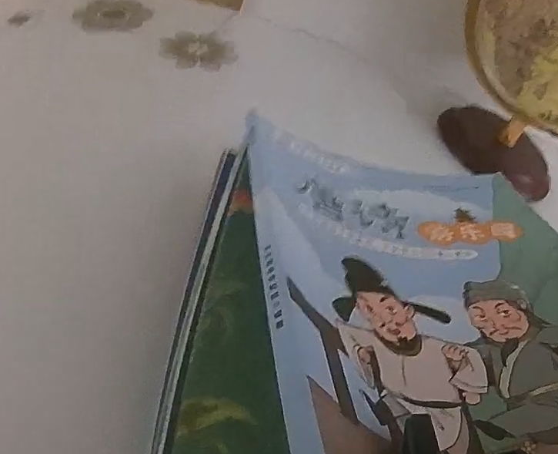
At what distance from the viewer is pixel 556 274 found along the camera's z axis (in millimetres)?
176

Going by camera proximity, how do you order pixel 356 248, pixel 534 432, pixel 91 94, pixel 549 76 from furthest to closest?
pixel 91 94 → pixel 549 76 → pixel 356 248 → pixel 534 432

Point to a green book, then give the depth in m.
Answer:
(215, 379), 0.162 m

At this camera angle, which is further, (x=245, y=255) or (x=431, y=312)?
(x=245, y=255)

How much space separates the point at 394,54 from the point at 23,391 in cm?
48.8

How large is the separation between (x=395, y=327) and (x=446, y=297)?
30mm

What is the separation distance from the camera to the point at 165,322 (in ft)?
0.78

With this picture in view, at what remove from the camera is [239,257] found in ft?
0.66

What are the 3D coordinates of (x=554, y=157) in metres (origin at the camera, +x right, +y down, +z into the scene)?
(0.337, -0.099, 0.518)

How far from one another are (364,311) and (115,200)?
0.19 metres

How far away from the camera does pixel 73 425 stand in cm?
18.9

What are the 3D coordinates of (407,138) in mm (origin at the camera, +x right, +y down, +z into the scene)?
(116, -85, 425)

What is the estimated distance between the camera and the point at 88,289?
0.24 meters

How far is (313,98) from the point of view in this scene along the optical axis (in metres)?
0.42

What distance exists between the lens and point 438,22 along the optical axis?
47.0cm

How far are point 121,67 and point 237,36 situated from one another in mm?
140

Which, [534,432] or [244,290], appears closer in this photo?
[534,432]

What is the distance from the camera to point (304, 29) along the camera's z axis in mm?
514
